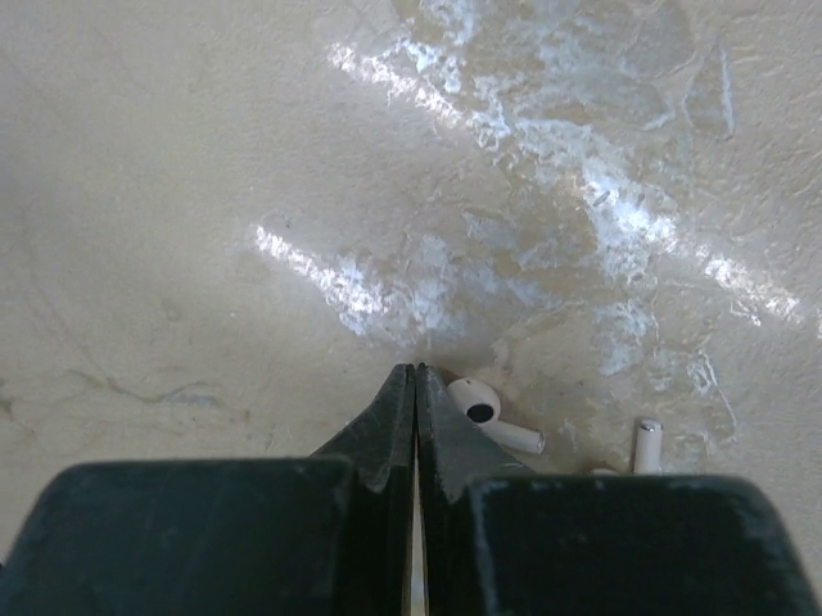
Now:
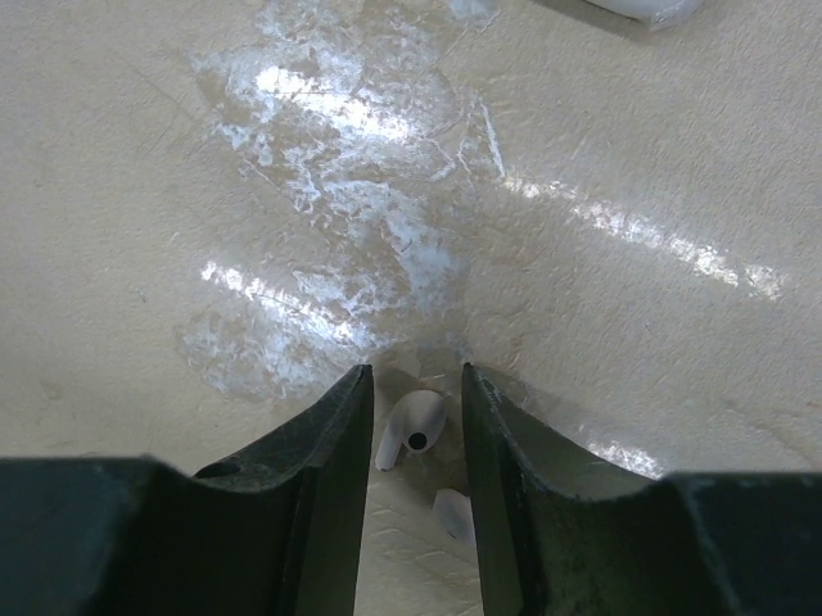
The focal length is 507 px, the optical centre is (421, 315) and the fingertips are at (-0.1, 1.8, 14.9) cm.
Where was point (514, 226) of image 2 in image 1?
[732, 191]
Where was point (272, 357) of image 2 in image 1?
[422, 304]
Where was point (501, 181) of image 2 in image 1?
[727, 138]
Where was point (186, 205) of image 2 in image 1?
[353, 127]
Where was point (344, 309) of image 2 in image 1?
[515, 262]
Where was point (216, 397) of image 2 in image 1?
[350, 340]
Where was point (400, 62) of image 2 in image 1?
out of view
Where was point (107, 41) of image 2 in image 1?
out of view
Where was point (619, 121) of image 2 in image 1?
out of view
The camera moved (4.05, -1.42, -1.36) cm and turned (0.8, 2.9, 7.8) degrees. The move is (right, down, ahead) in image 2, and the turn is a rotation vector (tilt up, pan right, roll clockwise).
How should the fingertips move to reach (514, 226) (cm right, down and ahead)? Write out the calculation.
Same point in image 1: (732, 191)
Lens distortion: small
Corrected for the turn = (732, 191) rotated by (-0.8, -2.9, -7.8) degrees = (678, 164)
Shift in x = 678 − 514 = 164 px
Pixels from centre = 678 − 421 = 257 px
Depth = (focal length × move right − pixels from centre × move ahead) / shift = (507 × 4.05 − 257 × (-1.36)) / 164 = (2053.35 − (-349.52)) / 164 = 2402.87 / 164 = 14.7 cm
Right of the camera = (x − centre x) × depth / focal length = (514 − 421) × 14.7 / 507 = 2.7 cm
Down from the camera = (y − centre y) × depth / focal length = (226 − 315) × 14.7 / 507 = -2.6 cm
From the fingertips = (right, down, depth) − fingertips = (2.7, -2.6, 14.7) − (-0.1, 1.8, 14.9) = (2.8, -4.4, -0.2) cm
If I closed now, would that point be between the fingertips? no
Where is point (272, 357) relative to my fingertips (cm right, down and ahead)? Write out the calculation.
Same point in image 1: (422, 304)
Lens distortion: small
Corrected for the turn = (422, 304) rotated by (-0.8, -2.9, -7.8) degrees = (395, 313)
Shift in x = 395 − 272 = 123 px
Pixels from centre = 395 − 421 = -26 px
Depth = (focal length × move right − pixels from centre × move ahead) / shift = (507 × 4.05 − (-26) × (-1.36)) / 123 = (2053.35 − 35.36) / 123 = 2017.99 / 123 = 16.4 cm
Right of the camera = (x − centre x) × depth / focal length = (272 − 421) × 16.4 / 507 = -4.8 cm
Down from the camera = (y − centre y) × depth / focal length = (357 − 315) × 16.4 / 507 = 1.4 cm
From the fingertips = (right, down, depth) − fingertips = (-4.8, 1.4, 16.4) − (-0.1, 1.8, 14.9) = (-4.7, -0.4, 1.5) cm
If I closed now, would that point be between the fingertips? maybe
